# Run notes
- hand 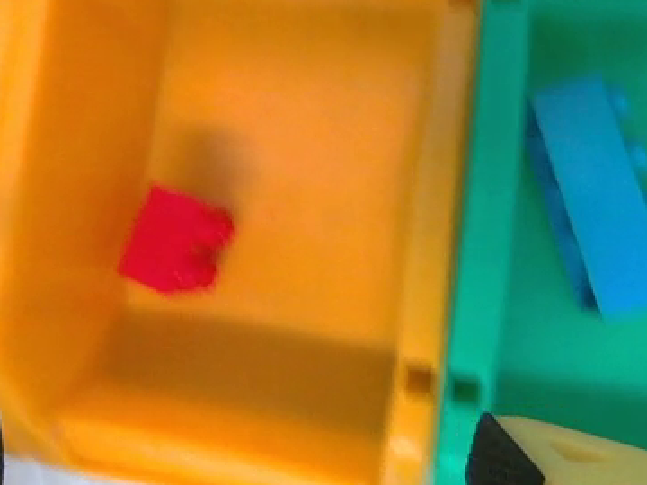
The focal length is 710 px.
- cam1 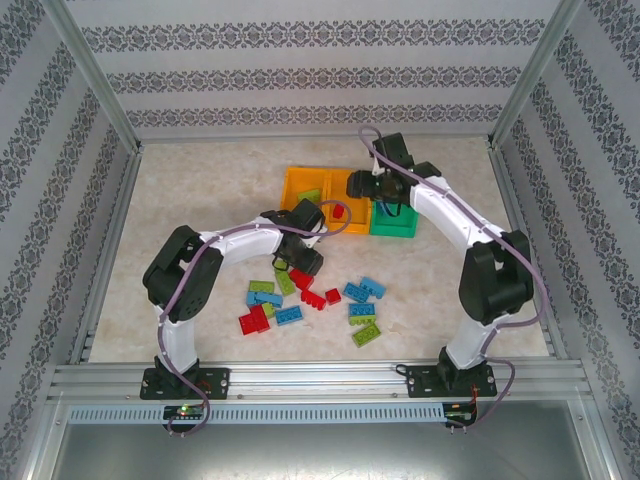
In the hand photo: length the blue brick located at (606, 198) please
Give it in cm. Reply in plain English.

6.4 cm.

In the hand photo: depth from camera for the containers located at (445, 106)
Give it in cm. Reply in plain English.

Estimated at 16.0 cm.

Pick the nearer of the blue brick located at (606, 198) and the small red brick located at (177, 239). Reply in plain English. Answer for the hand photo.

It's the blue brick.

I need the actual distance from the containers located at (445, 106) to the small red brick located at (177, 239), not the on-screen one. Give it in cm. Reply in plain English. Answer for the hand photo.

They're about 9.6 cm apart.

